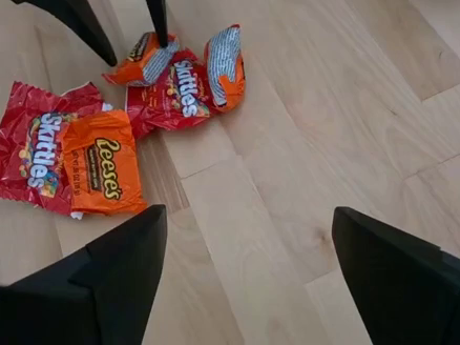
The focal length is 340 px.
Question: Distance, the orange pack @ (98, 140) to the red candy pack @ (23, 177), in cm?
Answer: 5.7 cm.

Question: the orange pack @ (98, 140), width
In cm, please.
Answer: 4.7 cm.

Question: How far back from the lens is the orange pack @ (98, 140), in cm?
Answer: 23.1 cm.

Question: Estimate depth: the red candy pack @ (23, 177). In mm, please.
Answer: 230 mm.

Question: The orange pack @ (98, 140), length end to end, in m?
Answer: 0.067 m.

